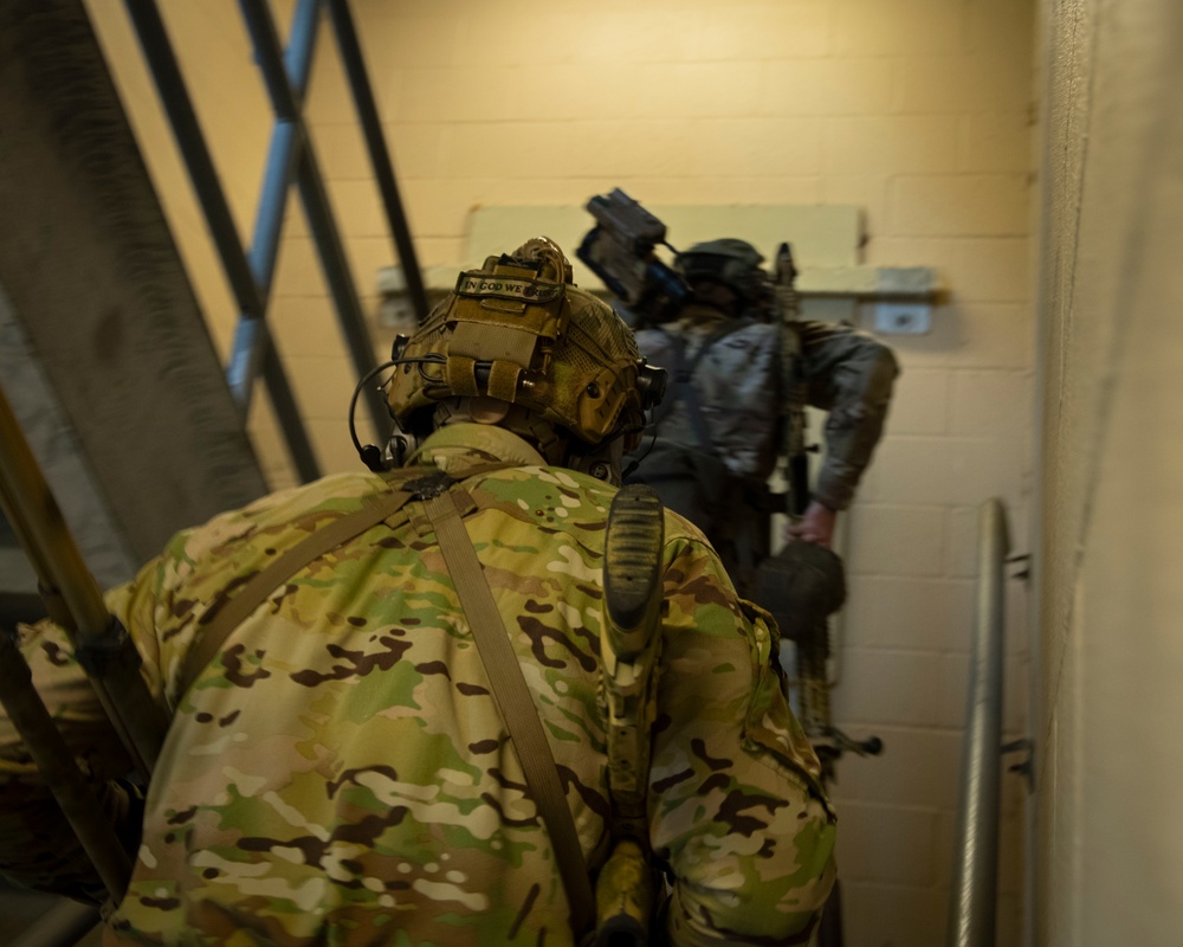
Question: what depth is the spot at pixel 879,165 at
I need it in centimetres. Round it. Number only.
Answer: 344

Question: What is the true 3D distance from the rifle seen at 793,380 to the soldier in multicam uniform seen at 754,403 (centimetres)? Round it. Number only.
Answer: 8

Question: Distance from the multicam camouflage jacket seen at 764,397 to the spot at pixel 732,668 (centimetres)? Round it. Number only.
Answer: 110

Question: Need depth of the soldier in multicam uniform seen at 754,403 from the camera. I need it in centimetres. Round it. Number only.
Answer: 273

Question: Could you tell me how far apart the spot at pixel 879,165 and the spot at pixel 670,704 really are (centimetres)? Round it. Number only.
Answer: 204

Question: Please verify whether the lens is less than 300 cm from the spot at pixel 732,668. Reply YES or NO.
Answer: YES

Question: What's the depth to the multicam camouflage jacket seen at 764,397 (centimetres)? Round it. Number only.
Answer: 273

